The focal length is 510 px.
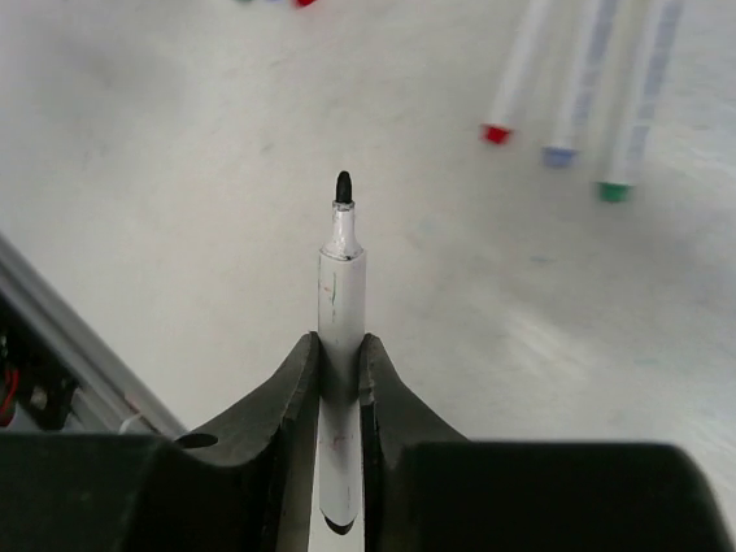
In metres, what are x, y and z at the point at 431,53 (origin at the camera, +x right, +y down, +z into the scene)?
(0.029, -0.102, 0.237)

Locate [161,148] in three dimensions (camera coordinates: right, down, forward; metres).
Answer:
(-0.133, -0.082, 0.327)

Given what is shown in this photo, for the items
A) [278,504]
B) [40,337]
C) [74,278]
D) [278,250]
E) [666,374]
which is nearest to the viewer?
[278,504]

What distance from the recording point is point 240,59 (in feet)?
0.944

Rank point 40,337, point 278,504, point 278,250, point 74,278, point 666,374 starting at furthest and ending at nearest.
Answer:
1. point 40,337
2. point 74,278
3. point 278,250
4. point 666,374
5. point 278,504

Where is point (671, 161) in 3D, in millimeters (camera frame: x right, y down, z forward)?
(118, -44, 199)

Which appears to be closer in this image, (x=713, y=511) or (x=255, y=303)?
(x=713, y=511)

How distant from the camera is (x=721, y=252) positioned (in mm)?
195

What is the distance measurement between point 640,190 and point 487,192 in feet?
0.204

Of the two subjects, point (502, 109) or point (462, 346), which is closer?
point (502, 109)

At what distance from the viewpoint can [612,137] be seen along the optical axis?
205mm

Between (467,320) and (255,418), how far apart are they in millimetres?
174

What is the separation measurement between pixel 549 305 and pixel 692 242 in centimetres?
6.0

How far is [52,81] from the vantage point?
14.55 inches

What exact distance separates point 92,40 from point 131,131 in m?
0.069

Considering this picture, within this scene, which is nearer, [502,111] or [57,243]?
[502,111]

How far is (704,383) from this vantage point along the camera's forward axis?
0.203 meters

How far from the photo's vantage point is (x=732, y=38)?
0.185 m

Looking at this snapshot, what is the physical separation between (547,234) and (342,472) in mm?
137

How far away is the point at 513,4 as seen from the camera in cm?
21.8

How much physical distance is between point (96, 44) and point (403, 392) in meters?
0.354

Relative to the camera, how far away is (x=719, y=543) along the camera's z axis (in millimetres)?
31

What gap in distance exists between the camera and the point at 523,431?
0.241 meters
